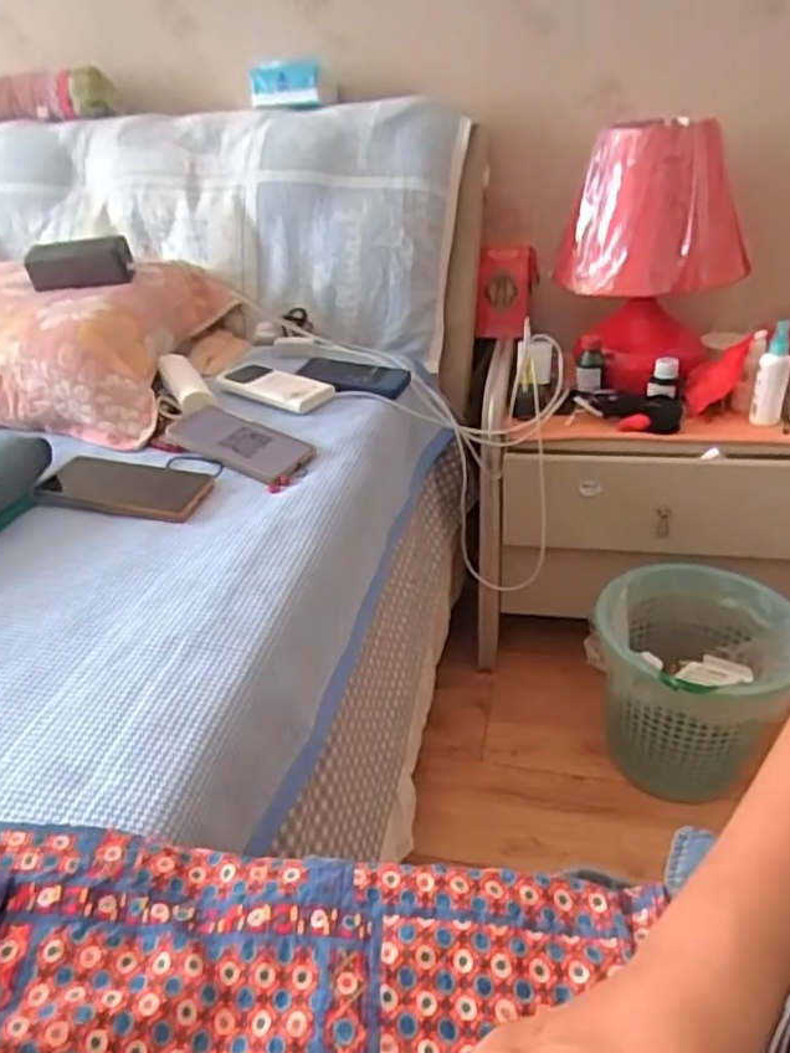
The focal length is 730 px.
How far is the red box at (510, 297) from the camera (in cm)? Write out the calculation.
Edges: (509, 245), (504, 338)
True size across the line of sight ≈ 15.9 cm
Size in pixels = √((509 - 504)² + (338 - 245)²) = 93 px
Depth = focal length · true size / size in pixels = 730 · 15.9 / 93 = 124.8 cm
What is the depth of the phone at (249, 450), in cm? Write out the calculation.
Edges: (177, 418), (301, 469)
True size across the line of sight ≈ 14.9 cm
Size in pixels = √((301 - 177)² + (469 - 418)²) = 134 px
Depth = focal length · true size / size in pixels = 730 · 14.9 / 134 = 81.2 cm
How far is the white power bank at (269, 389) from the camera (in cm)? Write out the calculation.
Edges: (224, 373), (324, 403)
True size across the line of sight ≈ 13.3 cm
Size in pixels = √((324 - 224)² + (403 - 373)²) = 104 px
Depth = focal length · true size / size in pixels = 730 · 13.3 / 104 = 93.4 cm
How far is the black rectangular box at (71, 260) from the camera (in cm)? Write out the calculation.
Edges: (26, 271), (132, 257)
True size across the line of sight ≈ 14.2 cm
Size in pixels = √((132 - 26)² + (271 - 257)²) = 107 px
Depth = focal length · true size / size in pixels = 730 · 14.2 / 107 = 96.9 cm
